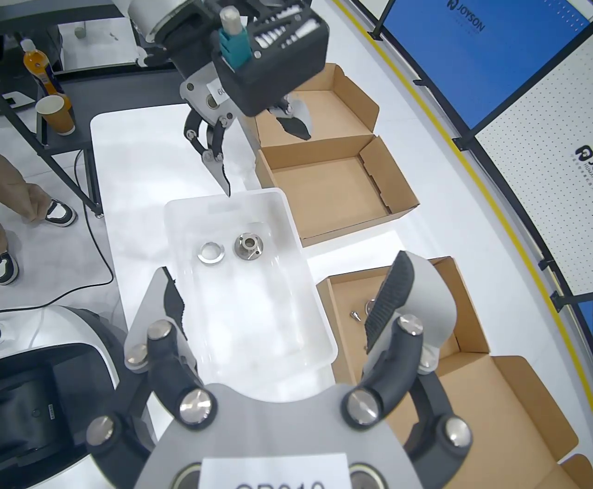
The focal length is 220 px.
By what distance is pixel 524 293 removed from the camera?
4.686 feet

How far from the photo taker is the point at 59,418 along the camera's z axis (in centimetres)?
52.3

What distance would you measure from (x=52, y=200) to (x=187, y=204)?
0.919 m

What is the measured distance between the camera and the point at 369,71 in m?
1.776

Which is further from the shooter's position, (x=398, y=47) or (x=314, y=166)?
(x=398, y=47)

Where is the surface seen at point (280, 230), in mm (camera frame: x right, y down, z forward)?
(-18, -22, 435)

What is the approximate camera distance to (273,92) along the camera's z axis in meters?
0.136

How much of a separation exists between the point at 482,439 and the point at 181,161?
0.728m

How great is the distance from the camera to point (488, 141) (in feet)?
5.295

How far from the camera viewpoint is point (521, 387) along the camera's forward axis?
1.202ft

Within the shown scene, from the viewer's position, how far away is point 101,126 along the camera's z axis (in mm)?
442

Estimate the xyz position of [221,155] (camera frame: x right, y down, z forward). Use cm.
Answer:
(-7.6, -9.7, 24.9)

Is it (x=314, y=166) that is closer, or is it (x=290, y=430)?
(x=290, y=430)

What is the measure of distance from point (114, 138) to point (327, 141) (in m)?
0.451

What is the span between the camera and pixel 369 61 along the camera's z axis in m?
1.830

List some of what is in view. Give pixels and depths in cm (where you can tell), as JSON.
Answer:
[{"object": "flat metal ring", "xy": [211, 253]}, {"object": "bench", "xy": [135, 153], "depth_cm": 44.3}, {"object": "flanged hub", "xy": [249, 245], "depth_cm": 43.1}, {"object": "white tray", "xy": [250, 306], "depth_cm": 40.0}]

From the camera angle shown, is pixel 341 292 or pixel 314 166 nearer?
pixel 341 292

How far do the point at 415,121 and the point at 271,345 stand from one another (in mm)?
2070
